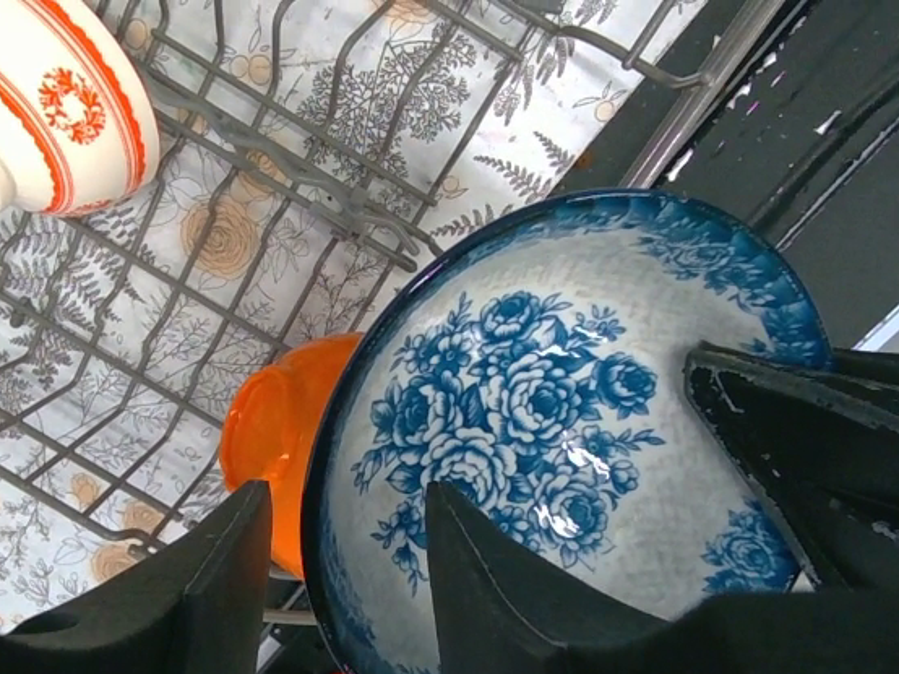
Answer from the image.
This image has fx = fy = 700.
<question>If this photo were placed immediately to the left of another photo, would the orange bowl near (275, 414) be closer to the join than to this photo's outer edge?</question>
<answer>no</answer>
<question>Gust hitting the orange bowl near (275, 414) on its outward-facing side: would it move left or right in the photo?</question>
<answer>right</answer>
